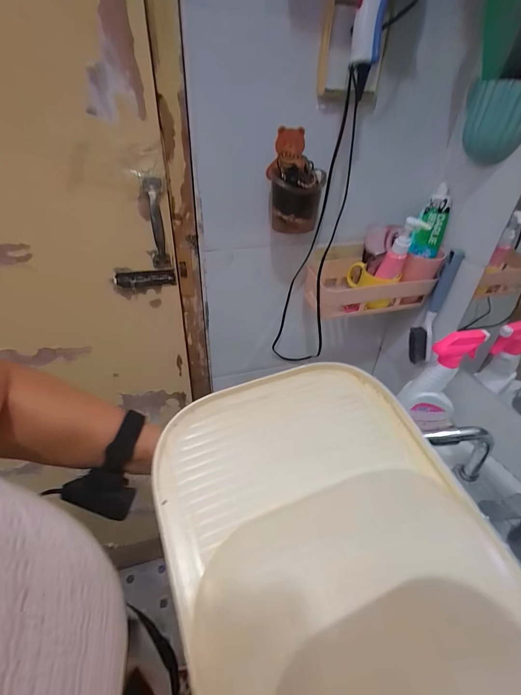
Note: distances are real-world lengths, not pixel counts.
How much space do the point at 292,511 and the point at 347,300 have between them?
0.413 meters

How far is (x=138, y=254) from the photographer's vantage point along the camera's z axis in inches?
26.44

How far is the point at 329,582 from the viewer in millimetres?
207

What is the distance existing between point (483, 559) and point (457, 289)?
1.560 ft

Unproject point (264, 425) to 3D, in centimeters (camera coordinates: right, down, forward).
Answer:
(0.3, 6.5, 26.8)

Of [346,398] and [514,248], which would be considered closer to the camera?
[346,398]

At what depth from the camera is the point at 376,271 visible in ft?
1.884

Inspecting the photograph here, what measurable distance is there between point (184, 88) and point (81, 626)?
1.797 ft

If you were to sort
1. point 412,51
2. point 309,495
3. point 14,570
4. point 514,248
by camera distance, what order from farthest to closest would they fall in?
point 514,248 > point 412,51 > point 309,495 > point 14,570

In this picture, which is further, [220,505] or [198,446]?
[198,446]

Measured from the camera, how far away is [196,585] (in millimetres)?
198

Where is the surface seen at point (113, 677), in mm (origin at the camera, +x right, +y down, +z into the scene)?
(-74, 167, 163)

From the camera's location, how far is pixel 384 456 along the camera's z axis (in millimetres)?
258

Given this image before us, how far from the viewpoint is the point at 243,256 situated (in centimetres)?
57.8

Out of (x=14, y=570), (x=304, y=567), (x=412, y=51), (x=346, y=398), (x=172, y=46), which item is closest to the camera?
(x=14, y=570)

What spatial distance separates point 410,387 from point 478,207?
0.309 m

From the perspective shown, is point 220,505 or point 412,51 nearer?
point 220,505

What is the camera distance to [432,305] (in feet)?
1.963

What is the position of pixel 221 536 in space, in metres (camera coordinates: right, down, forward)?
(-0.026, 0.126, 0.215)

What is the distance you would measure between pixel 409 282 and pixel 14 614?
0.617 metres

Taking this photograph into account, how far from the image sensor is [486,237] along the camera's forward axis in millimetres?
516

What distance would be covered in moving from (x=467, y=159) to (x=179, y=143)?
44.5 cm

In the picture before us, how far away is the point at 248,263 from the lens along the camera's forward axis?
0.588m
